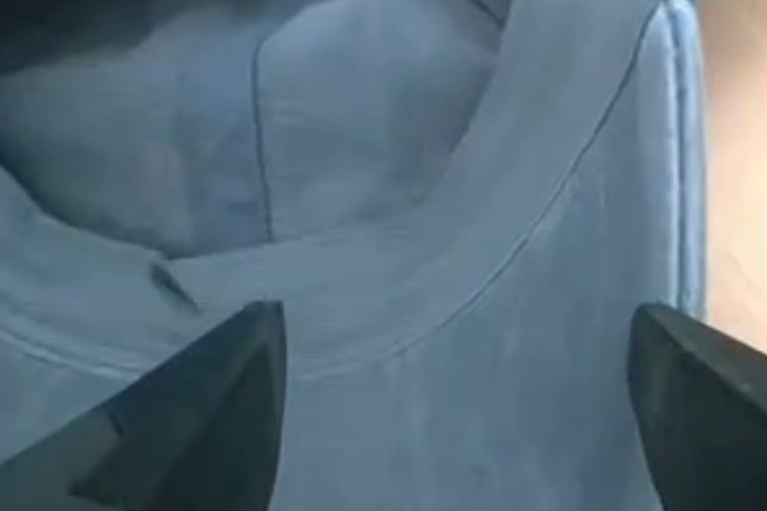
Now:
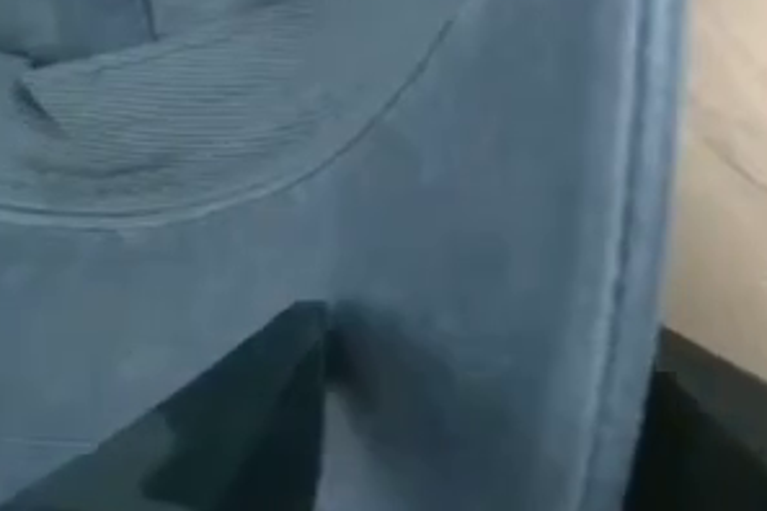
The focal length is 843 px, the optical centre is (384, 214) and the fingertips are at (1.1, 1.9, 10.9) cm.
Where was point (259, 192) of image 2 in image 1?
[358, 363]
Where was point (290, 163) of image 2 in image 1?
[385, 341]
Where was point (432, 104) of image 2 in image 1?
[510, 298]
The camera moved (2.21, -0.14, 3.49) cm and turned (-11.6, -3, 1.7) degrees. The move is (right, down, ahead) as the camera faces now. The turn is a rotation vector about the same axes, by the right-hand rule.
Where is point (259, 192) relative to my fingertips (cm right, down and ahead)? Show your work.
Match in image 1: (358, 363)
Lens distortion: small
Corrected for the turn = (358, 363) rotated by (11.6, 3, -1.7) degrees = (404, 191)
Disparity in x = 404 - 259 = 145 px
Pixels from centre = 404 - 384 = 20 px
Depth = (focal length * move right - pixels from centre * move ahead) / disparity = (843 * 2.21 - 20 * 3.49) / 145 = (1863.03 - 69.8) / 145 = 1793.23 / 145 = 12.4 cm
Right of the camera = (x - centre x) * depth / focal length = (259 - 384) * 12.4 / 843 = -1.8 cm
Down from the camera = (y - centre y) * depth / focal length = (192 - 214) * 12.4 / 843 = -0.3 cm
Offset = (right, down, depth) - fingertips = (-1.8, -0.3, 12.4) - (1.1, 1.9, 10.9) = (-2.9, -2.2, 1.5) cm
Would closing now pinch that exact spot? no
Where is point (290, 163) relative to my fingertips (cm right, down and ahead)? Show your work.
Match in image 1: (385, 341)
Lens distortion: small
Corrected for the turn = (385, 341) rotated by (11.6, 3, -1.7) degrees = (430, 169)
Disparity in x = 430 - 290 = 140 px
Pixels from centre = 430 - 384 = 46 px
Depth = (focal length * move right - pixels from centre * move ahead) / disparity = (843 * 2.21 - 46 * 3.49) / 140 = (1863.03 - 160.54) / 140 = 1702.49 / 140 = 12.2 cm
Right of the camera = (x - centre x) * depth / focal length = (290 - 384) * 12.2 / 843 = -1.4 cm
Down from the camera = (y - centre y) * depth / focal length = (163 - 214) * 12.2 / 843 = -0.7 cm
Offset = (right, down, depth) - fingertips = (-1.4, -0.7, 12.2) - (1.1, 1.9, 10.9) = (-2.5, -2.6, 1.3) cm
Would closing now pinch that exact spot? no
